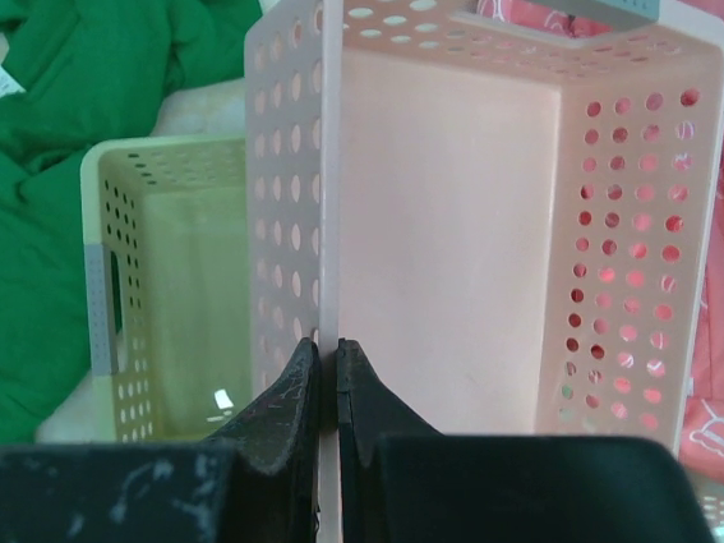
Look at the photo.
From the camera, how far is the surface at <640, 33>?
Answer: 214 millimeters
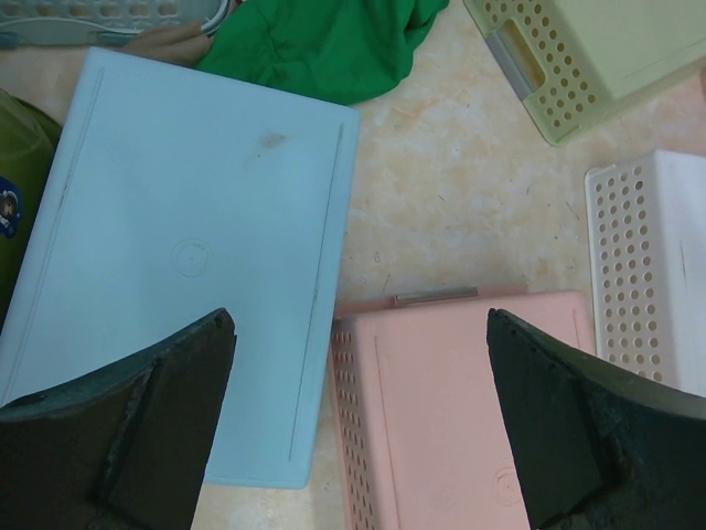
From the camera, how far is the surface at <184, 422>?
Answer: 108 millimeters
